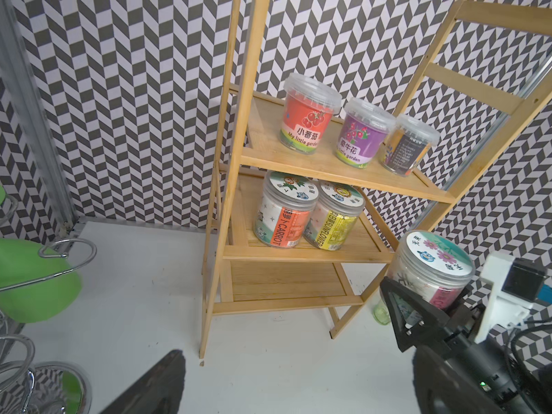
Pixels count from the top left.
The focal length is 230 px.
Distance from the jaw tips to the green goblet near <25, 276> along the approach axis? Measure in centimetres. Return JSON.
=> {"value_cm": 16.2}
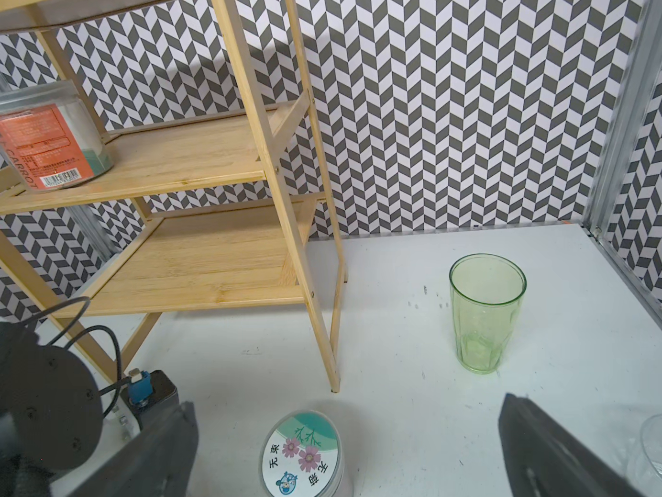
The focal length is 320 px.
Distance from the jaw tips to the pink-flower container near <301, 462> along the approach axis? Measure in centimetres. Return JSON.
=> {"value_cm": 11.4}
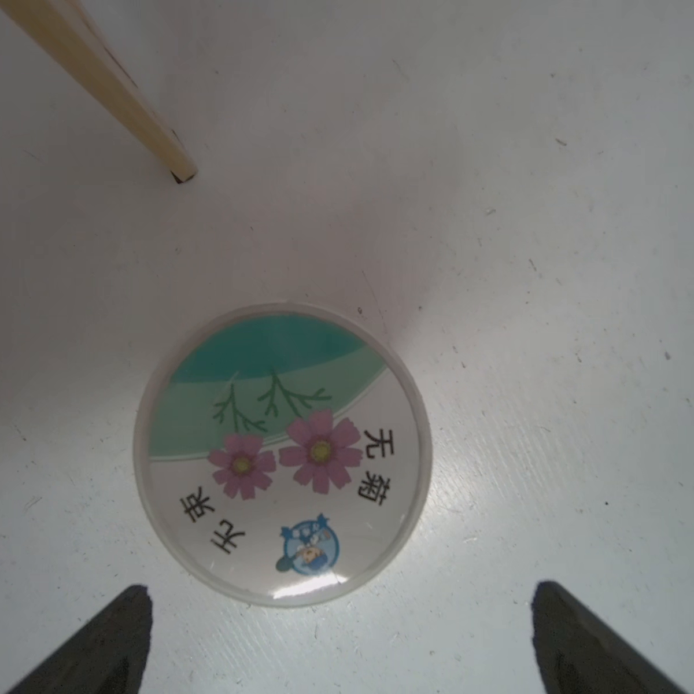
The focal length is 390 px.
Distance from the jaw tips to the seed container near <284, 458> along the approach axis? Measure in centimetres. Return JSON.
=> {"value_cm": 2.1}
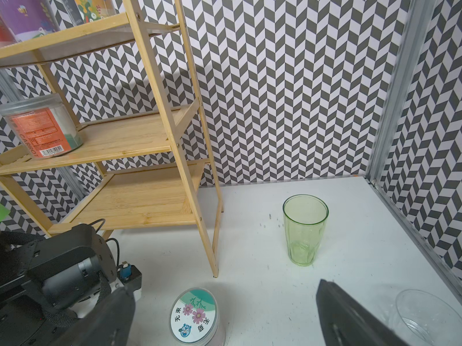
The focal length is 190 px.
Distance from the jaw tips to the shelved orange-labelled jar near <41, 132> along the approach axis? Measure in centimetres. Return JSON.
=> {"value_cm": 24.8}
